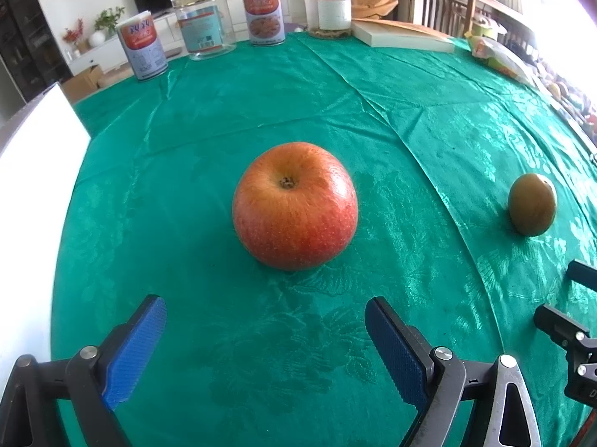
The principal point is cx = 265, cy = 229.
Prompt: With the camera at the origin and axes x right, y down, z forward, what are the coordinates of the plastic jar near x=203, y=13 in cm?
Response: -9.6, -33.7, 30.0

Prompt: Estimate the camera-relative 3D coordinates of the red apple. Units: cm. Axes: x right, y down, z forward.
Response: 1.3, -1.0, 10.9

